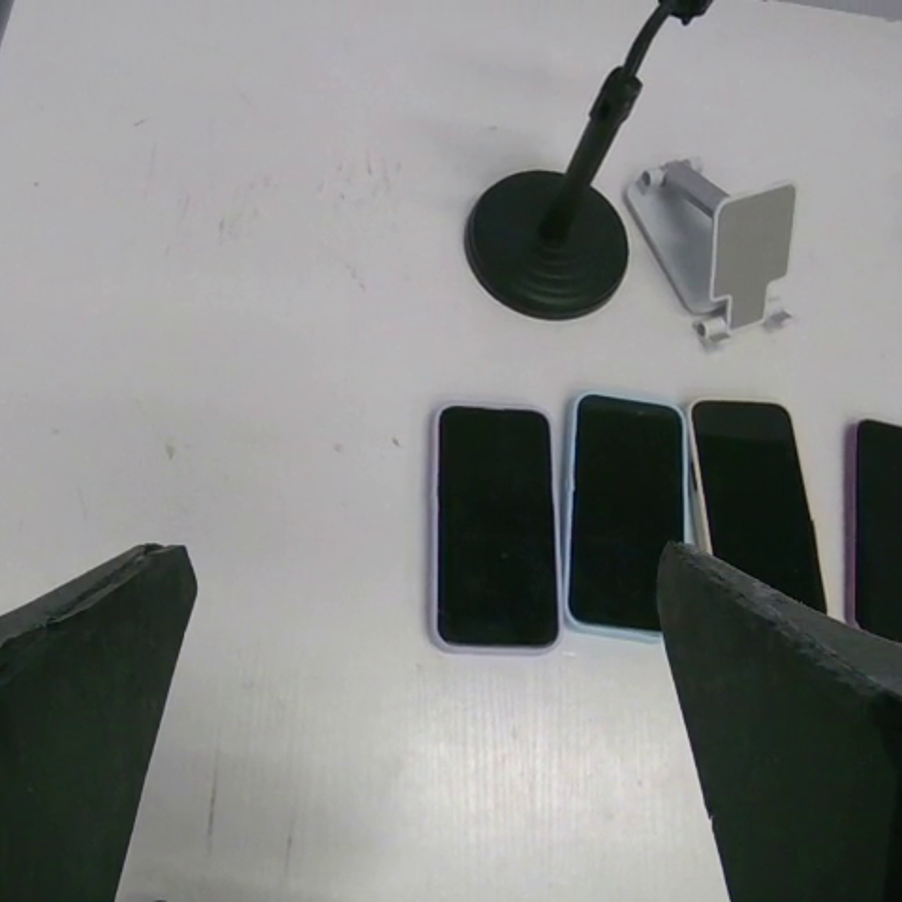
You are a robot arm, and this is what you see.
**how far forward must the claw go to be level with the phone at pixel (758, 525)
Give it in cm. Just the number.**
21.1

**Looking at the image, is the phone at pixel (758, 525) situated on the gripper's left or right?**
right

